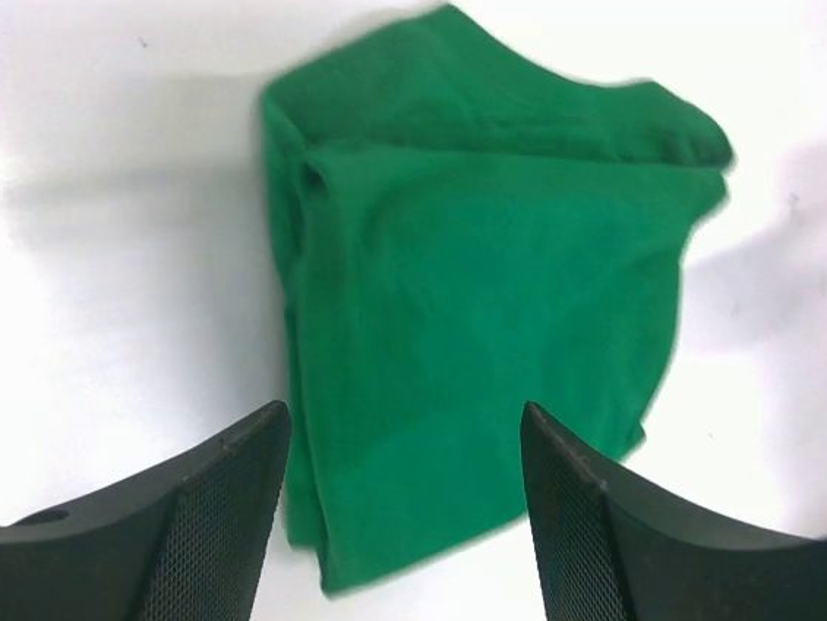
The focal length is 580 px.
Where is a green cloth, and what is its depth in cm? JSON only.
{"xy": [485, 216], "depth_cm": 21.2}
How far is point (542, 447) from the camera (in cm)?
12.3
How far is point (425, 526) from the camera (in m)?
0.25
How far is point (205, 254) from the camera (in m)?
0.21
